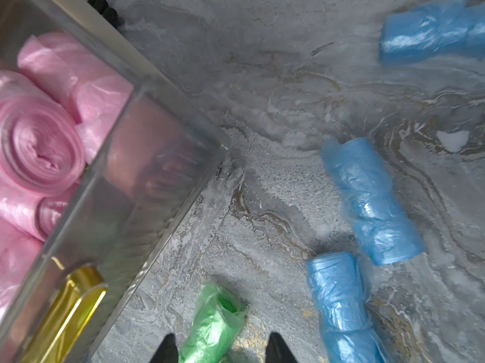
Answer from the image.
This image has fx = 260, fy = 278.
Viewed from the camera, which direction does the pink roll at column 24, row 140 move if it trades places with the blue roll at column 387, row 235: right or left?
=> Right
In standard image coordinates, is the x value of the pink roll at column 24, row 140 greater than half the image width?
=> No
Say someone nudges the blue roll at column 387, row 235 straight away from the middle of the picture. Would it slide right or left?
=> Right
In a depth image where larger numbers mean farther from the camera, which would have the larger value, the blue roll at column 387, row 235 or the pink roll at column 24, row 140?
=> The blue roll
